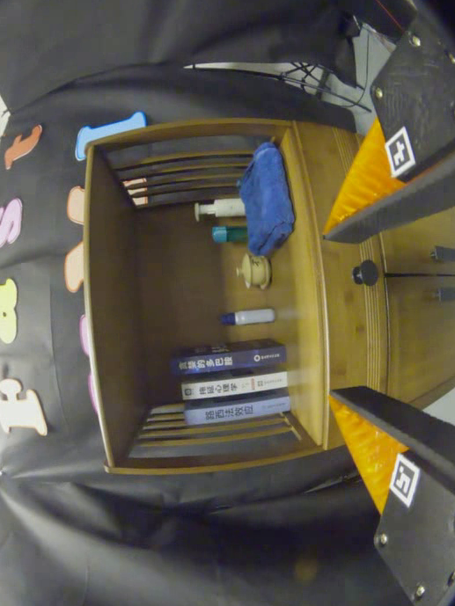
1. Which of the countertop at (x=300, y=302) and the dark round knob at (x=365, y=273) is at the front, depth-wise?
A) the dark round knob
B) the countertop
A
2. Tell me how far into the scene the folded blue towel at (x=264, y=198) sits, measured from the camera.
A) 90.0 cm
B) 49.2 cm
B
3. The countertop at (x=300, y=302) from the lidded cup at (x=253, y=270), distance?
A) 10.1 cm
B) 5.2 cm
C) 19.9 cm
C
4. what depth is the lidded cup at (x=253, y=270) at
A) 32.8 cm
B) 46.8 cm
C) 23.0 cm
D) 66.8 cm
D
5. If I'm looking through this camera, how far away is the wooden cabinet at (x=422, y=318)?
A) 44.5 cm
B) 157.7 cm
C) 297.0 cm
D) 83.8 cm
A
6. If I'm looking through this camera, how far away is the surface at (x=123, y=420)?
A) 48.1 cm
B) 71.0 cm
A
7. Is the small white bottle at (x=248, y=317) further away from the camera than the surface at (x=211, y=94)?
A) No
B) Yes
A
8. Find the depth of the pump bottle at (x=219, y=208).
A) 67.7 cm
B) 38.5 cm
A
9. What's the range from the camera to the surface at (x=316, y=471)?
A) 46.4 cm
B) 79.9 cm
B
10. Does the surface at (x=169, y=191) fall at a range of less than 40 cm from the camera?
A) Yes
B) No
B
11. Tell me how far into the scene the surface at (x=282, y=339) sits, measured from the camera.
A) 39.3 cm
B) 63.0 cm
B
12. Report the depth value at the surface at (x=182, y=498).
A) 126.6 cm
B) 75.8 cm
B
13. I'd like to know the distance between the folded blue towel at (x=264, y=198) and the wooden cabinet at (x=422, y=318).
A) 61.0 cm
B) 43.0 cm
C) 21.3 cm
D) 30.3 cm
B
